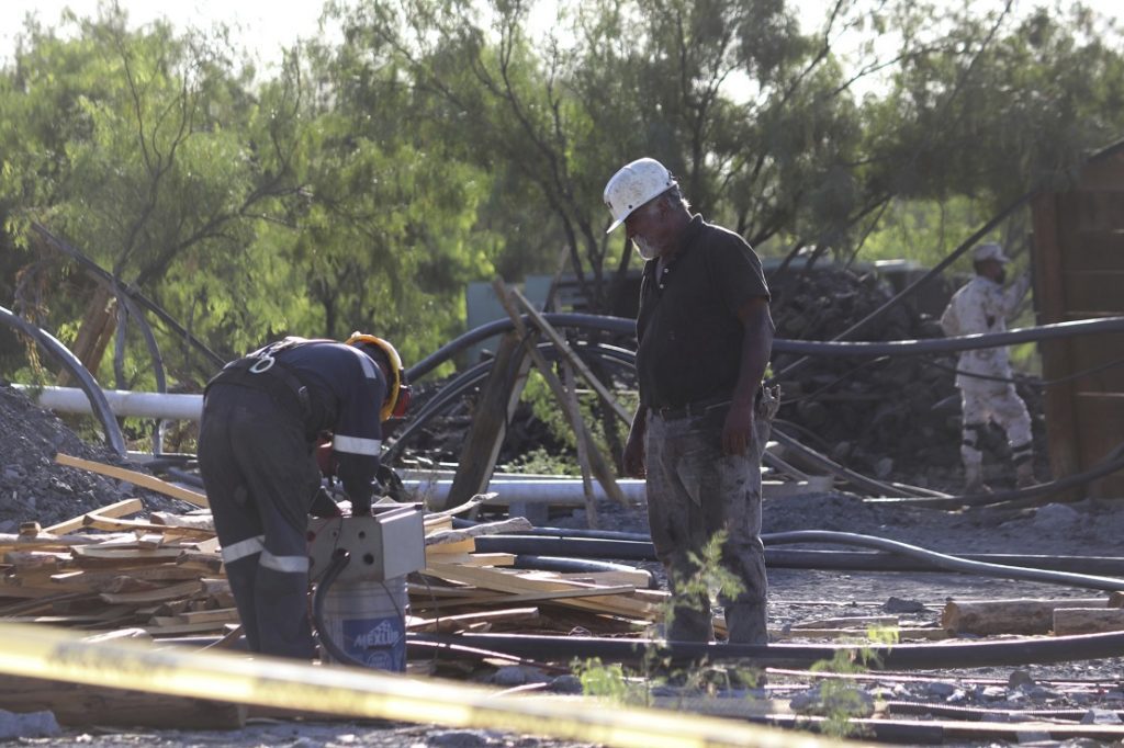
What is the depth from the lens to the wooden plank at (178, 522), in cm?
1509.4
